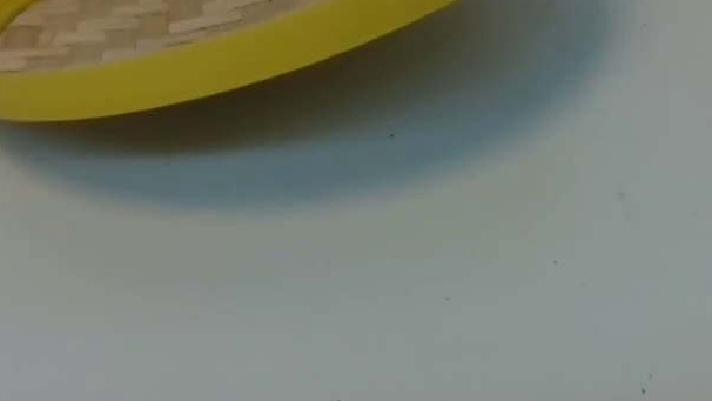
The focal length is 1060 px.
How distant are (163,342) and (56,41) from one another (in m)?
0.17

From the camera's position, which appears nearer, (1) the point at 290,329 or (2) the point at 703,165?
(1) the point at 290,329

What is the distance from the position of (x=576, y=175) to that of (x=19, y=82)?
7.44 inches

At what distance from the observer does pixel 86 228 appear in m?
0.38

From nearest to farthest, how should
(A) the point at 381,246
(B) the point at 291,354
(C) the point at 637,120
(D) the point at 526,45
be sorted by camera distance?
(B) the point at 291,354, (A) the point at 381,246, (C) the point at 637,120, (D) the point at 526,45

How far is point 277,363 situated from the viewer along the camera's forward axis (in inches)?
12.52

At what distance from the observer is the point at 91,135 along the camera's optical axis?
0.42 m

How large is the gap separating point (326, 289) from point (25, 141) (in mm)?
152

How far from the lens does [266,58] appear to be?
0.32 metres

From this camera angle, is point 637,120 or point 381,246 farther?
point 637,120

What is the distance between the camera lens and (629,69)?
0.42 m

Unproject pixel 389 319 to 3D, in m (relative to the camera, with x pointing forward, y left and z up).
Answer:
(0.329, -0.010, -0.037)

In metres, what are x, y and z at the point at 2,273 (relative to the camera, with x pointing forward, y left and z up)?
(0.362, 0.118, -0.025)

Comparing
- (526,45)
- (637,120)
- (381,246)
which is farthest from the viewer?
(526,45)

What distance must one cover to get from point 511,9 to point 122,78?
204 millimetres

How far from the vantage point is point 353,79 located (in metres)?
0.44

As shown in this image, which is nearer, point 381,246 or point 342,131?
point 381,246

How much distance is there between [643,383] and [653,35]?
19.3cm

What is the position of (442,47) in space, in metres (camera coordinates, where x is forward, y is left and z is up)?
(0.449, -0.036, 0.064)

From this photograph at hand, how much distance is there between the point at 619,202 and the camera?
0.36 m

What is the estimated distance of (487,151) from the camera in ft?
1.28

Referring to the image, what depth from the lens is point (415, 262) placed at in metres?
0.35

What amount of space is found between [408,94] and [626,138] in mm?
88
